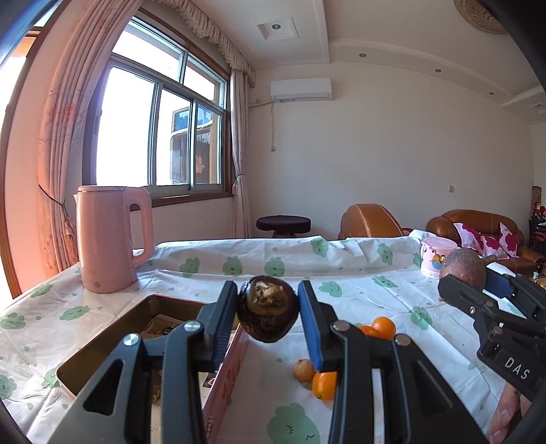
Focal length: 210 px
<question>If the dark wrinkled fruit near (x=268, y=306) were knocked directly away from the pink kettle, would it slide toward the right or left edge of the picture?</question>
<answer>Right</answer>
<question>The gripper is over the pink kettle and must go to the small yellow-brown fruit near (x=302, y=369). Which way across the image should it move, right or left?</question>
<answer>Right</answer>
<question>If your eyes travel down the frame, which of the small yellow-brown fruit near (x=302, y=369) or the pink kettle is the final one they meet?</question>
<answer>The small yellow-brown fruit</answer>
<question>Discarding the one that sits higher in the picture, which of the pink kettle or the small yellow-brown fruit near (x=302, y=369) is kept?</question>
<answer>The small yellow-brown fruit</answer>
